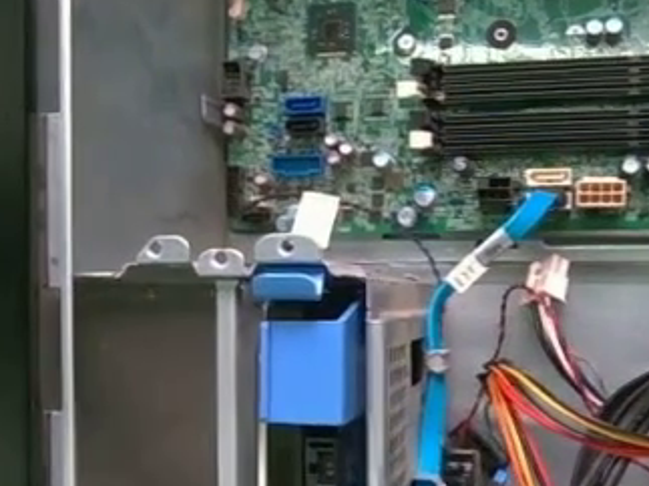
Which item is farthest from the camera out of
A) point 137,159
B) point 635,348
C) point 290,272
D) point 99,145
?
point 635,348

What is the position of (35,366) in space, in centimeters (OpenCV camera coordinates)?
(-7.4, 3.2, 20.6)

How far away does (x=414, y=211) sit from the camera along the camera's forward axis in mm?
336

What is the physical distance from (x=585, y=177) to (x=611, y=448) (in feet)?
0.37

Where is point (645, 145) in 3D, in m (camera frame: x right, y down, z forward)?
(0.126, -0.038, 0.306)

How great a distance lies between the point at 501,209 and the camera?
12.83 inches

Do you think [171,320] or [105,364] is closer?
[105,364]

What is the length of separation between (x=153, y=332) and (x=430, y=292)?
0.341ft

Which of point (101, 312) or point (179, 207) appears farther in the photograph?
point (179, 207)

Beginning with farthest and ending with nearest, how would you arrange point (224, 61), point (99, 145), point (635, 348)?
point (224, 61), point (635, 348), point (99, 145)

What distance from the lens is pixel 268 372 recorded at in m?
0.20

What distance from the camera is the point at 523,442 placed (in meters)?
0.27

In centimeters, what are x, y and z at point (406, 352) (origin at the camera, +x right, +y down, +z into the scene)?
(2.6, 3.4, 24.5)

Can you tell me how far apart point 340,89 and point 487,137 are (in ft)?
0.22

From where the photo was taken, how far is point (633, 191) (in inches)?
12.24

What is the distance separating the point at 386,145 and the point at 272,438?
16.9 cm

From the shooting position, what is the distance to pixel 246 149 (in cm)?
35.9

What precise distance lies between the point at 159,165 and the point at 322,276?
0.13 meters

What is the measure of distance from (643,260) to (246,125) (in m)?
0.18

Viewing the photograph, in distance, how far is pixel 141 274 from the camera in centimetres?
22.9

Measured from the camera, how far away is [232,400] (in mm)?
209

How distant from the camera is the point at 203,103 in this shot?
0.34 m

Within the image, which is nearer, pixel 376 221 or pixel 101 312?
pixel 101 312
